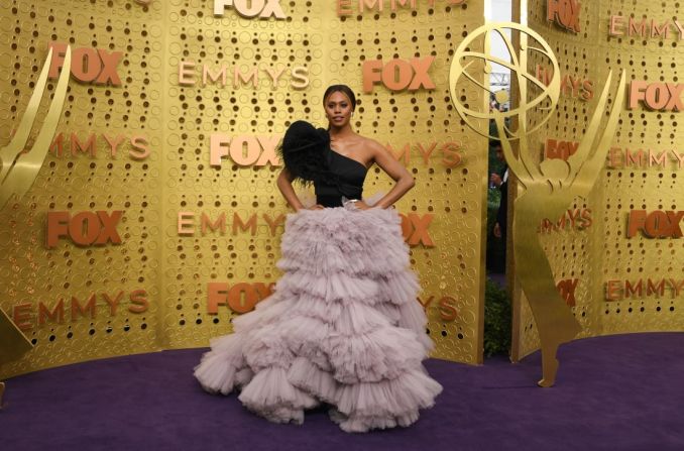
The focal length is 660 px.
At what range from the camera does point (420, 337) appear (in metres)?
4.17

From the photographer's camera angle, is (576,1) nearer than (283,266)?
No

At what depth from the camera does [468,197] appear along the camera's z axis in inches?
193

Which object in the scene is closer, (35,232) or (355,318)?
(355,318)

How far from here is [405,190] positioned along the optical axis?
160 inches

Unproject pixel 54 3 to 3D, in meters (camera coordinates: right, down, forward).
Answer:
(-2.00, -1.54, 4.58)

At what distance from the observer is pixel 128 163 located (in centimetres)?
503

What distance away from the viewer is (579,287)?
18.7 feet

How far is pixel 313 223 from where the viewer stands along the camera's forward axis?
3832 mm

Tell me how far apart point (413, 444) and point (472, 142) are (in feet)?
7.75

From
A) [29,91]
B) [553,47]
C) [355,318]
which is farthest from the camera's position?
[553,47]

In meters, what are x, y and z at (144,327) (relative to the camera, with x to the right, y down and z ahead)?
(-1.54, 0.80, 5.15)

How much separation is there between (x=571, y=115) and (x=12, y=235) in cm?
440

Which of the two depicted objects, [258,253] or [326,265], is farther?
[258,253]

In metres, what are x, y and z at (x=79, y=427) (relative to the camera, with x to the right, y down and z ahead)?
(-1.41, 1.09, 3.54)

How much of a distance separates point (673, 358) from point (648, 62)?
2.64 meters

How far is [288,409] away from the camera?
3623 millimetres

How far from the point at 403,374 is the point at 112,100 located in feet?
9.86

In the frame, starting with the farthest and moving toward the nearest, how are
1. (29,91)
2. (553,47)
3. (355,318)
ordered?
(553,47) > (29,91) > (355,318)

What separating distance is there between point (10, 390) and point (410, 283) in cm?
257

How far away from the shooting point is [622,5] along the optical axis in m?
5.80

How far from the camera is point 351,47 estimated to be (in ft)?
17.2

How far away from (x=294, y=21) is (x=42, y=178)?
2263 mm
